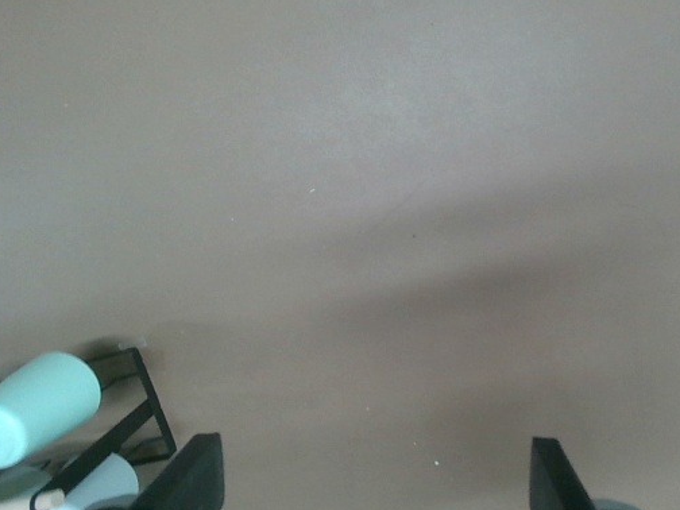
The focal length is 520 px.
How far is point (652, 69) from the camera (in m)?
0.492
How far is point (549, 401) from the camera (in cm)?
56.3
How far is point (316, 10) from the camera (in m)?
0.487
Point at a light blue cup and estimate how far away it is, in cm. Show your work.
Pixel: (51, 394)
Edge pixels: (10, 375), (51, 441)
Apparent span = √((51 − 10)² + (441 − 375)²) = 78 px
Actual span ≈ 6.7 cm
Depth = focal length × actual span / apparent span = 520 × 6.7 / 78 = 44.7 cm
